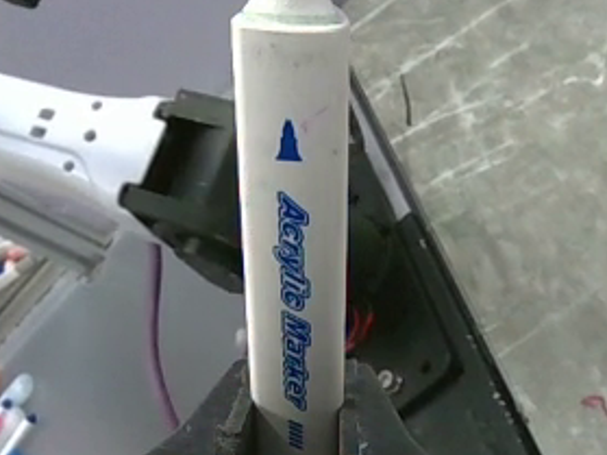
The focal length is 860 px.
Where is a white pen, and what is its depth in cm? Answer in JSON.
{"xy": [288, 31], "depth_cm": 9.5}
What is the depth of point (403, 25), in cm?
59.5
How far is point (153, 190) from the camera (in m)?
0.405
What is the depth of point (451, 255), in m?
0.465
